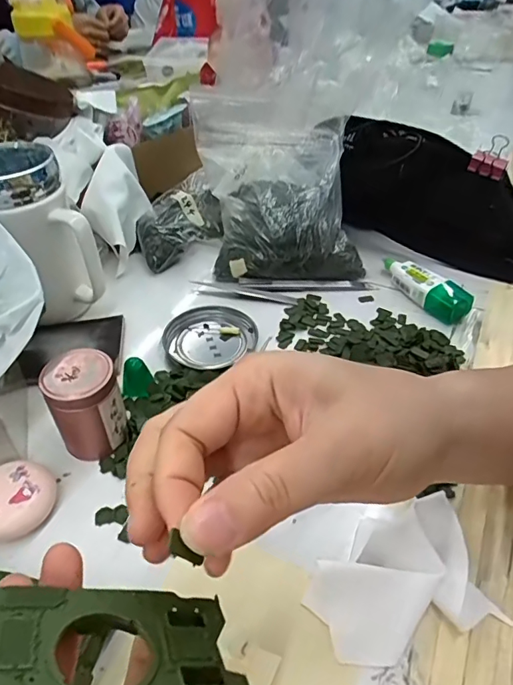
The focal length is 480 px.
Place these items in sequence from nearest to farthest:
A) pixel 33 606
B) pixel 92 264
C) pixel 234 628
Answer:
pixel 33 606
pixel 234 628
pixel 92 264

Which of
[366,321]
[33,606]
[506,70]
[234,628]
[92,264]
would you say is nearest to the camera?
[33,606]

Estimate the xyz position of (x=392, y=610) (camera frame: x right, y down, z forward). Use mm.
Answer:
(71, 140, 252)

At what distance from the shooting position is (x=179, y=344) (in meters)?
0.414

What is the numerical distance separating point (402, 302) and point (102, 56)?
3.814ft

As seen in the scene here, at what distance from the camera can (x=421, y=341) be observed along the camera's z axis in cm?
40.3

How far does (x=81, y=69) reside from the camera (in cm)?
85.6

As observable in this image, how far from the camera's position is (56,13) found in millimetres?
765

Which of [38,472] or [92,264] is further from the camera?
[92,264]

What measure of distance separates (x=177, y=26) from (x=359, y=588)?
1.060 m

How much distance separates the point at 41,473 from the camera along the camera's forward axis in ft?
0.987

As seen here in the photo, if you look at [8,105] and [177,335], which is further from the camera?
[8,105]

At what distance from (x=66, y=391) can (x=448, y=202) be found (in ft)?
1.301

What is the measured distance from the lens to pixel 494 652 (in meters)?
0.244

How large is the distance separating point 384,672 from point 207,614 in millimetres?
135

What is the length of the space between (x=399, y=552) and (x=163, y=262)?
0.347 metres

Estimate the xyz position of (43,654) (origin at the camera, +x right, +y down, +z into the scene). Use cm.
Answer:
(-5.5, 8.0, 12.4)

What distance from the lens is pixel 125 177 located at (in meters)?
0.498

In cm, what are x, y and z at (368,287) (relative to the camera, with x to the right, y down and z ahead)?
(11.1, -5.4, 47.5)

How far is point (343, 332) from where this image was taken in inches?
16.71

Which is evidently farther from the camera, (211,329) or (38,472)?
(211,329)

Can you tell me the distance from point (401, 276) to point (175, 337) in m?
0.223

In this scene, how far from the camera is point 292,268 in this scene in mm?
463
